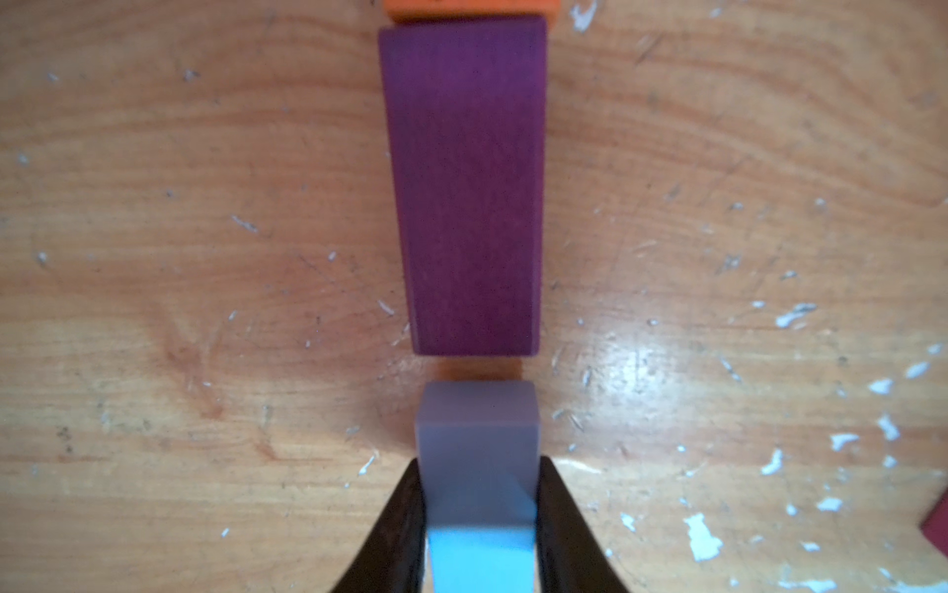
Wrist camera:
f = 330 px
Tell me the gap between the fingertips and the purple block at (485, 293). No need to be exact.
6 centimeters

